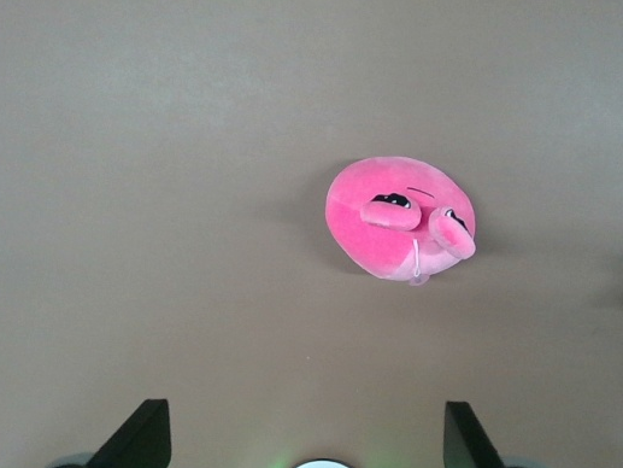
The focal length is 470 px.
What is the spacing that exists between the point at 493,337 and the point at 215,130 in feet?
1.617

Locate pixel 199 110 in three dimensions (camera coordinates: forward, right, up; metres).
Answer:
(0.651, -0.151, 0.167)

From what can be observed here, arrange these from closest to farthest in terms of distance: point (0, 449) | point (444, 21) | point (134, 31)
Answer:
1. point (444, 21)
2. point (134, 31)
3. point (0, 449)

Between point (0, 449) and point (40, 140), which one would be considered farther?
point (0, 449)

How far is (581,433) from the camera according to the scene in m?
0.673

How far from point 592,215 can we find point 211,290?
549 millimetres

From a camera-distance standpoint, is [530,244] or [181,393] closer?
[530,244]

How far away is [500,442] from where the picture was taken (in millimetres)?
689

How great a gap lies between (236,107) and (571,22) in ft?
1.466

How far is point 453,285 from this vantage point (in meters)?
0.656

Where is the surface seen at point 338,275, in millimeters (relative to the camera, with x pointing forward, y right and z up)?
(671, 39, -60)

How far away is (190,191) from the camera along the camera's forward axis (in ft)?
2.203

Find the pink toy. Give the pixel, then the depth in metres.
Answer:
(398,220), 0.465 metres

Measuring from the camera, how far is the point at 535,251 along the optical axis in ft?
2.087

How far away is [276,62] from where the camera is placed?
0.630 meters

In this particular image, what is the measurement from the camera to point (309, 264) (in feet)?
2.208

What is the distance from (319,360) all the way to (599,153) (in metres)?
0.485

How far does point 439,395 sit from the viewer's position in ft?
2.252
